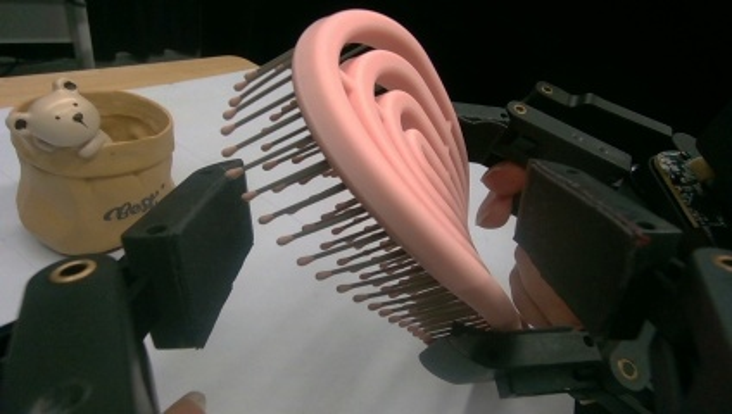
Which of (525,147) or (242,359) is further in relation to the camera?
(242,359)

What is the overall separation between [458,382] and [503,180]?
0.273ft

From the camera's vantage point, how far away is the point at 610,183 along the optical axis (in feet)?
0.438

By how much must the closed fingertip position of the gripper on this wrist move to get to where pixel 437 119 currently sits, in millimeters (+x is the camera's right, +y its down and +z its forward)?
(16, -21, 2)

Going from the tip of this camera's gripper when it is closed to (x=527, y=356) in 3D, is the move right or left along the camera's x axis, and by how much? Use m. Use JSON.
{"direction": "right", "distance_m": 0.033}

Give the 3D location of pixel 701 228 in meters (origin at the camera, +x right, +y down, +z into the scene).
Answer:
(0.106, 0.007, 0.118)

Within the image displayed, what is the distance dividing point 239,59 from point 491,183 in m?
0.584

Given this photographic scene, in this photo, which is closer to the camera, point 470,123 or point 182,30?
point 470,123

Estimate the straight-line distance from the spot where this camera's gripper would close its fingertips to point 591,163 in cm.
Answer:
8.0

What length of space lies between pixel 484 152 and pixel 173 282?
114 millimetres

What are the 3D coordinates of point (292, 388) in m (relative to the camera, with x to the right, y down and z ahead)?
(-0.041, 0.099, 0.204)

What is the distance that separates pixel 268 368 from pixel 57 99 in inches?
6.73

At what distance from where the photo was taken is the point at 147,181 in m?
0.228

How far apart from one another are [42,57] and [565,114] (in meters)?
2.219

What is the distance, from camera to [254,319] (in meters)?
0.230

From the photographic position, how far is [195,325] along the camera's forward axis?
0.262 ft

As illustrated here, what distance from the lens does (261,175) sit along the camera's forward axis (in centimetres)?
35.1

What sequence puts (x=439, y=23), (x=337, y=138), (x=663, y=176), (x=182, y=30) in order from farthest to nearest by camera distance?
(x=182, y=30) → (x=439, y=23) → (x=663, y=176) → (x=337, y=138)

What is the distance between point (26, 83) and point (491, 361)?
50.4 centimetres

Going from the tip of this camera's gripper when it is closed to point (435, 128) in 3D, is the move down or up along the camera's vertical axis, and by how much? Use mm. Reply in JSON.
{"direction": "up", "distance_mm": 19}

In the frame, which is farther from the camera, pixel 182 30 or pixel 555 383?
pixel 182 30

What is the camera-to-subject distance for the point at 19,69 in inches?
63.13

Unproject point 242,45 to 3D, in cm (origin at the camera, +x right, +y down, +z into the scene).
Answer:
(-46.0, -60.0, 137.8)

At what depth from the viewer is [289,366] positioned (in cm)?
21.3

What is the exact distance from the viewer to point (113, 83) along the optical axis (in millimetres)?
430

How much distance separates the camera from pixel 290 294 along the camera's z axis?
0.833ft

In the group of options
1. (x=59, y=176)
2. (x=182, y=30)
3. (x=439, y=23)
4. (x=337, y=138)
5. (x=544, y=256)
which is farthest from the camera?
(x=182, y=30)
